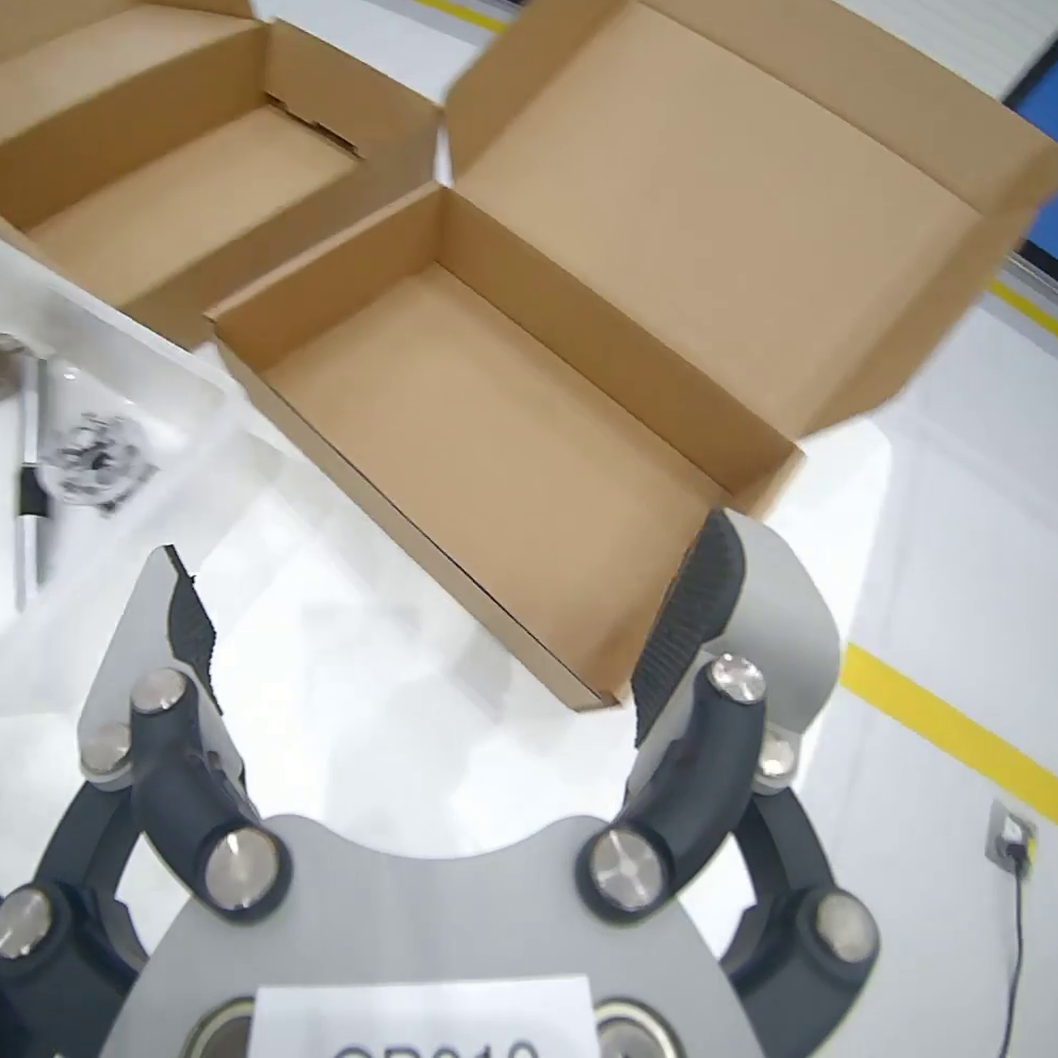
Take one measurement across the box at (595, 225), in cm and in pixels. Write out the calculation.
Actual size ≈ 33.2 cm
Endpoints: (450, 93), (817, 428)
Size in pixels = √((817 - 450)² + (428 - 93)²) = 497 px
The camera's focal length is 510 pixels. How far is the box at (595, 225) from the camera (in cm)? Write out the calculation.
Distance from the camera = focal length · actual size / size in pixels = 510 · 33.2 / 497 = 34.1 cm
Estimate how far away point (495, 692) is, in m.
0.296
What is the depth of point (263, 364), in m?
0.356
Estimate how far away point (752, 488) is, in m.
0.338
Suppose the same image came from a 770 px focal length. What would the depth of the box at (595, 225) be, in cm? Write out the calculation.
Distance from the camera = focal length · actual size / size in pixels = 770 · 33.2 / 497 = 51.4 cm
